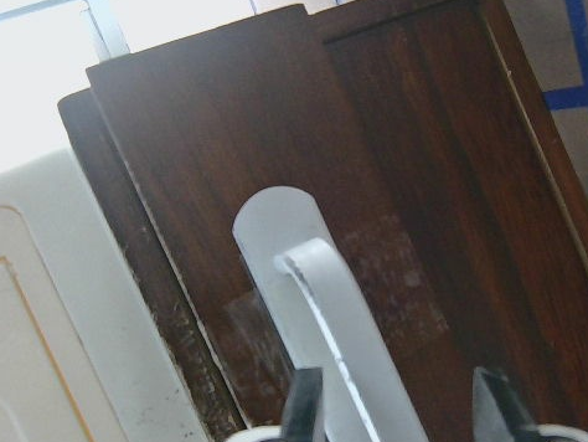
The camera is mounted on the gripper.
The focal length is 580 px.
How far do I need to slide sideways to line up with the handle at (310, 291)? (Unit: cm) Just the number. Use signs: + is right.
-2.4
